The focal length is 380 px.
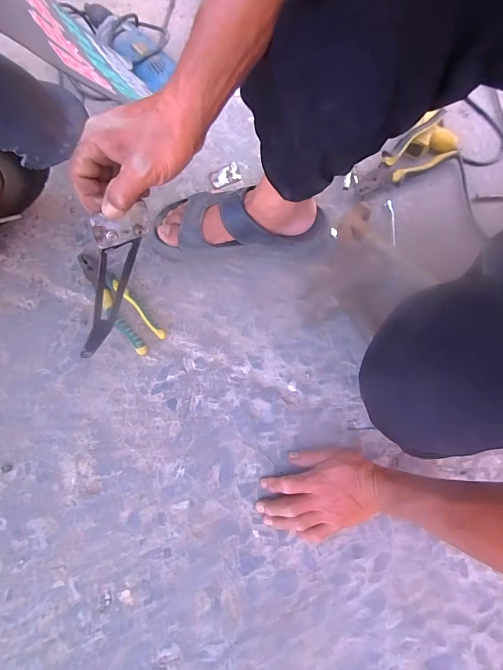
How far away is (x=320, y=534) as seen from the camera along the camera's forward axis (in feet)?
1.667

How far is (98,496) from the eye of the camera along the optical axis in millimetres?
540

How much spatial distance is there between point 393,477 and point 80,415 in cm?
44.7

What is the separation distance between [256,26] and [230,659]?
687 mm

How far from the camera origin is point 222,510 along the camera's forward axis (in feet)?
1.763

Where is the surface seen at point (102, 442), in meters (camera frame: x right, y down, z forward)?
(-0.219, 0.159, 0.559)

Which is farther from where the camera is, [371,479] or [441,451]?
[371,479]

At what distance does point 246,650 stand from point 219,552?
0.122 meters

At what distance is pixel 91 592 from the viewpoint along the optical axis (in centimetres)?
50.9

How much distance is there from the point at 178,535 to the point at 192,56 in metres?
0.550

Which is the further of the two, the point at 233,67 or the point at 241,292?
the point at 241,292

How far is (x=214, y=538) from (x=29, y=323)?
431mm

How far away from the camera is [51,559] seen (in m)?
0.517

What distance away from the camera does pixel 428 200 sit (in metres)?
0.659

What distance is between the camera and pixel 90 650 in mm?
488

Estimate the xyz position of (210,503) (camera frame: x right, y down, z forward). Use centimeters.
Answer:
(-5.8, 24.1, 54.0)

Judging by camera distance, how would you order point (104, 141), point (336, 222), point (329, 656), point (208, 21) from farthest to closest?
point (336, 222) > point (329, 656) > point (104, 141) > point (208, 21)

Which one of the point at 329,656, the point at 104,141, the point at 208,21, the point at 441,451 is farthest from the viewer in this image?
the point at 329,656

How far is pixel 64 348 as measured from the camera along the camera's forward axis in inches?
23.38

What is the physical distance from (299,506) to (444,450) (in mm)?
212

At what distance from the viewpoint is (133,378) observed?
58.5 cm

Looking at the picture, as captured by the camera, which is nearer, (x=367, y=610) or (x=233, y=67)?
(x=233, y=67)

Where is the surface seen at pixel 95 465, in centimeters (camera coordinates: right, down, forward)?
(-22.8, 18.9, 55.1)
